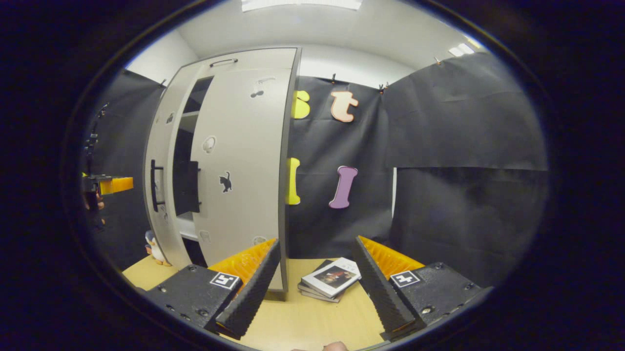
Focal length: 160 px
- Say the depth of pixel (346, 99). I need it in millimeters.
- Around 958 millimeters.
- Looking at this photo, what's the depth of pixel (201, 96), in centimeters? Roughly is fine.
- It's 46 centimeters away.
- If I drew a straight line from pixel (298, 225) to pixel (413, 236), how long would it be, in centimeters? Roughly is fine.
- The distance is about 69 centimeters.
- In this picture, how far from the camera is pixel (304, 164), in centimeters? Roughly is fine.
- Depth: 92 centimeters.
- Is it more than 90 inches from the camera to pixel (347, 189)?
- no
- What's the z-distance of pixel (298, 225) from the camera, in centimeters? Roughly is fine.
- Approximately 93 centimeters.
